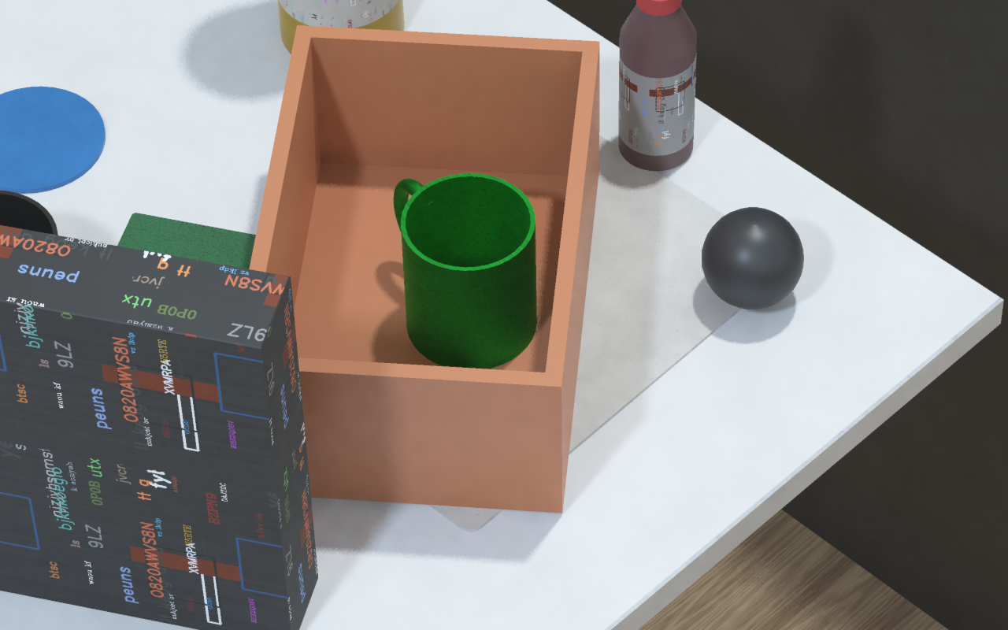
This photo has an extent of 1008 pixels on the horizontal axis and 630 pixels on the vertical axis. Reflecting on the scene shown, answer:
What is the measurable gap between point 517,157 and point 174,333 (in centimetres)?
49.4

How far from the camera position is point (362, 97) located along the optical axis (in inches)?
91.73

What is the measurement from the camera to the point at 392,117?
234.2 centimetres

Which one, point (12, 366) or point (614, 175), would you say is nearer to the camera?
point (12, 366)

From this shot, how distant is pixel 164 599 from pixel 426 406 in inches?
7.73

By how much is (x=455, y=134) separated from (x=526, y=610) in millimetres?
376

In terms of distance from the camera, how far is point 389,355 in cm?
226.1

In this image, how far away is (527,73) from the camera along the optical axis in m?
2.299

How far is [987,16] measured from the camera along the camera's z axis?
2581 millimetres

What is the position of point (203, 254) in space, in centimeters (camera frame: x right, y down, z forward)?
(-19.7, -4.0, 229.6)

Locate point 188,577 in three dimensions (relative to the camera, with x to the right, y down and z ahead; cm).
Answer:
(-18.8, 15.7, 208.4)

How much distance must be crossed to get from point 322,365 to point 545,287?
0.245m

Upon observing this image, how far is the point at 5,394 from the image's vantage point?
1.997 m

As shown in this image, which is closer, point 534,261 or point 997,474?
point 534,261

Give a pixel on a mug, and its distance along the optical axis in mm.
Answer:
[468, 298], 2200 mm

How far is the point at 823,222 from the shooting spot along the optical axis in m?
2.342

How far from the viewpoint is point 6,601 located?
214.0 centimetres

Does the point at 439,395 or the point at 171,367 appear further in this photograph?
the point at 439,395
